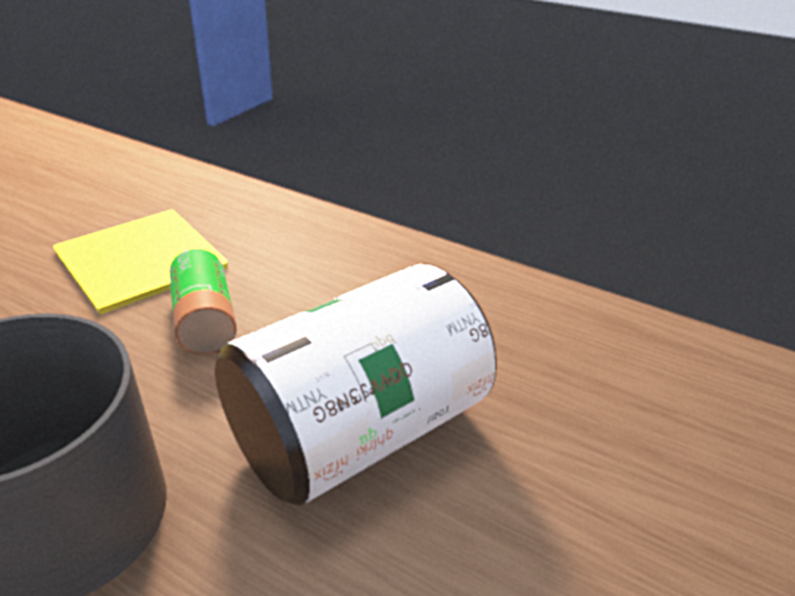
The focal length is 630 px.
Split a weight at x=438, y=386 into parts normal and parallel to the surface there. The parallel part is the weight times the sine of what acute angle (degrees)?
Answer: 71°
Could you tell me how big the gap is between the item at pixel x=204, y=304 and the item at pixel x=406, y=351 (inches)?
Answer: 2.1in
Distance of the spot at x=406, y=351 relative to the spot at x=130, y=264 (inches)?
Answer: 9.3in
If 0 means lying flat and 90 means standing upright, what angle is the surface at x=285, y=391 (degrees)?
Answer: 29°
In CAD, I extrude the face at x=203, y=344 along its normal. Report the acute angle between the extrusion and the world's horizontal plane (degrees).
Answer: 0°
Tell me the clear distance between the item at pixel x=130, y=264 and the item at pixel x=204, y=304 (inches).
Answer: 0.4in
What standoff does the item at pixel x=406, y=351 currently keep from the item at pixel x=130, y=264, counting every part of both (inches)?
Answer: 5.2in
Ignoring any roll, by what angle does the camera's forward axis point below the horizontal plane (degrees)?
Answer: 36°
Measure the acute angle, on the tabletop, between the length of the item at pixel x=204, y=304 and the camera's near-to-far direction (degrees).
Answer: 21°
